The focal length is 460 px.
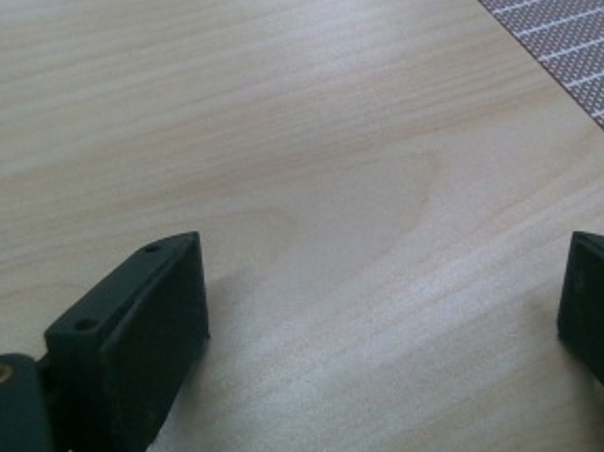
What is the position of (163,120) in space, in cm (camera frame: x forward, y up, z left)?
(13.5, 3.0, 4.0)

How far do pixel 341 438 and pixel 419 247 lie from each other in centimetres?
4.7

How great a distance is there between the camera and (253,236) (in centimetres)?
11.4

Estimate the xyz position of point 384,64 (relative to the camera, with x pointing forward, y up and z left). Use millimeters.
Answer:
(141, 51, -26)

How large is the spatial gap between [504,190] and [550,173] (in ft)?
0.048

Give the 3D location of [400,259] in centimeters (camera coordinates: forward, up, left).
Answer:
(10.8, -0.8, -2.4)

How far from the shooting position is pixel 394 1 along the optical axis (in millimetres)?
156

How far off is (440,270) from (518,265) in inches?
0.74

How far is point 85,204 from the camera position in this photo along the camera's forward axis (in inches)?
4.81

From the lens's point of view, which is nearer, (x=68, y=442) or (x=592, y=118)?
(x=68, y=442)

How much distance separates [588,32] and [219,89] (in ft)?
0.399

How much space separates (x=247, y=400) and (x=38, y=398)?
0.047 meters

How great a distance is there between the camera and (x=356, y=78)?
0.139 meters

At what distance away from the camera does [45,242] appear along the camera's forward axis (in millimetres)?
117

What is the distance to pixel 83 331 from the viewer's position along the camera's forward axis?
61 millimetres

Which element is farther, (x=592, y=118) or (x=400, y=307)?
(x=592, y=118)

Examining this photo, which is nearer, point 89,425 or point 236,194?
point 89,425

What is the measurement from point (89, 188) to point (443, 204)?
3.64 inches

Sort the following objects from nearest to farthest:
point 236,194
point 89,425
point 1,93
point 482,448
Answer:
point 89,425, point 482,448, point 236,194, point 1,93

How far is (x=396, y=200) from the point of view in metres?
0.116

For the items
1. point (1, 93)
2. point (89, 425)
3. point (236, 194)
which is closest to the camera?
point (89, 425)

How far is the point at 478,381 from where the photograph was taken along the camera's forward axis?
0.093 meters

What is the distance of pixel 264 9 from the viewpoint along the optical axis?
158 mm
